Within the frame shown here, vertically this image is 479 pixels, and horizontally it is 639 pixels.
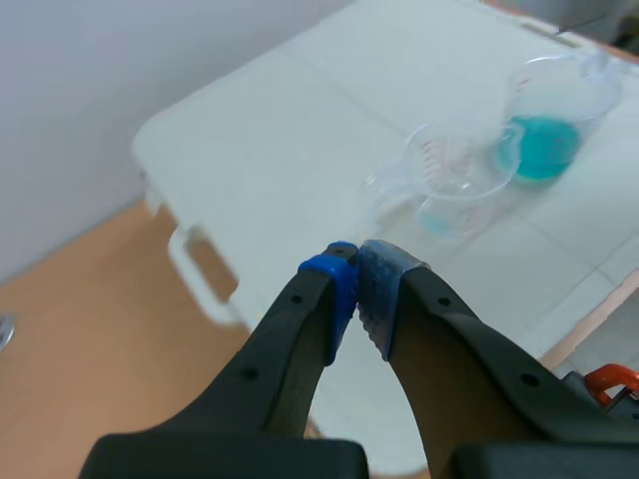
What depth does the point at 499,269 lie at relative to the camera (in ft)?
1.180

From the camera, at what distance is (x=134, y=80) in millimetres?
649

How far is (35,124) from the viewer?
1.951 ft

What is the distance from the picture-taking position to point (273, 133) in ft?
1.646

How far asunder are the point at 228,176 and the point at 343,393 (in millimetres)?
288

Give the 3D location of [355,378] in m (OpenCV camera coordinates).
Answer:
(0.027, 0.109, 0.323)

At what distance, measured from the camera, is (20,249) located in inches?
27.53

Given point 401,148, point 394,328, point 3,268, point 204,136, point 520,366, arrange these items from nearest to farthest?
1. point 520,366
2. point 394,328
3. point 401,148
4. point 204,136
5. point 3,268

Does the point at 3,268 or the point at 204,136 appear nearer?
the point at 204,136

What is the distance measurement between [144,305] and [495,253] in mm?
544

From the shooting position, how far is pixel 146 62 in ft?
2.110

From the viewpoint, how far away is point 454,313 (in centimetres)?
8.6

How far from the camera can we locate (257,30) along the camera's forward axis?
0.737 metres

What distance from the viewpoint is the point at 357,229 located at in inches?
15.90

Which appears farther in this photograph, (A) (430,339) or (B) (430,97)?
(B) (430,97)

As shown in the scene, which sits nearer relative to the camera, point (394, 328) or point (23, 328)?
point (394, 328)

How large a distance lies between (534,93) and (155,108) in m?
0.607

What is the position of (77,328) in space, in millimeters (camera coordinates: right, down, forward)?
(-405, 135, 642)

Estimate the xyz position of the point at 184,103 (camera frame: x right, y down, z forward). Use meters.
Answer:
(-0.199, -0.207, 0.560)

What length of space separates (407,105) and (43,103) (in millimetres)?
538

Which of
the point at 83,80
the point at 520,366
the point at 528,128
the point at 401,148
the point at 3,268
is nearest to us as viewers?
the point at 520,366

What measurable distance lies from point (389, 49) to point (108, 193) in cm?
56.8
